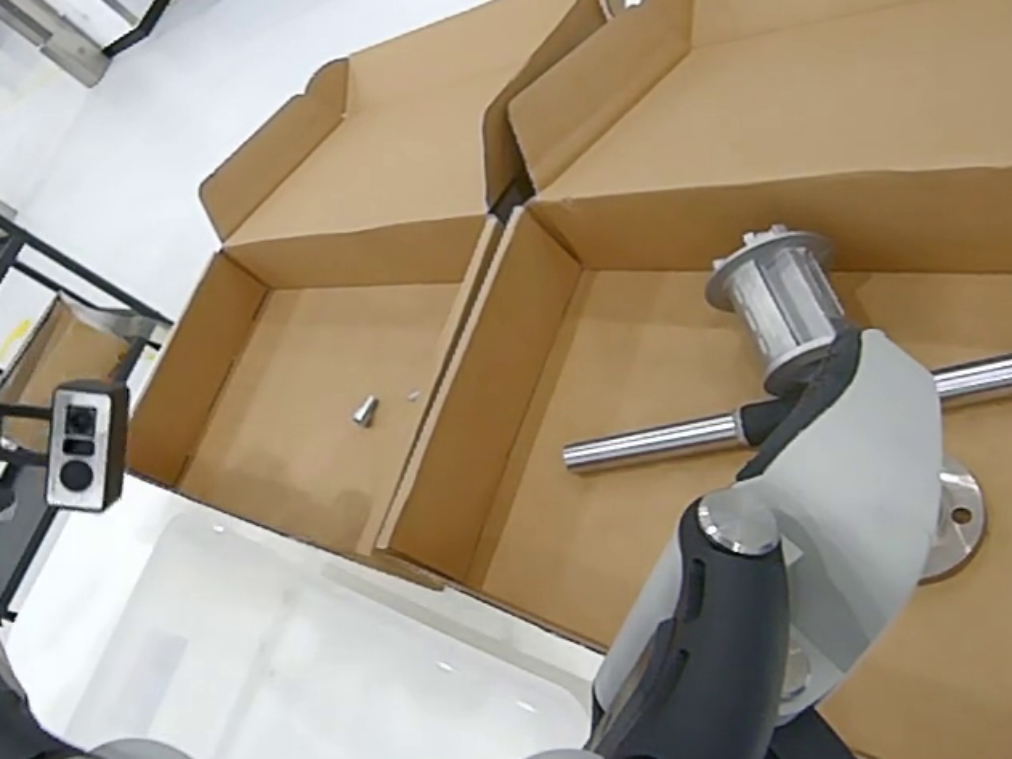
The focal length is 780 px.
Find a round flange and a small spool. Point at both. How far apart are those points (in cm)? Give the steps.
Round flange: at (959, 530), depth ~ 28.4 cm
Small spool: at (775, 283), depth ~ 34.5 cm
Offset across the image ~ 10.3 cm
Depth offset = 34.5 - 28.4 = 6.1 cm
Distance = sqrt(offset across the image**2 + depth offset**2) = sqrt(10.3**2 + 6.1**2) = 12.0 cm
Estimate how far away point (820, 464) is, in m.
0.083
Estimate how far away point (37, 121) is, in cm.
430.8
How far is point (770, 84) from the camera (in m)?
0.437
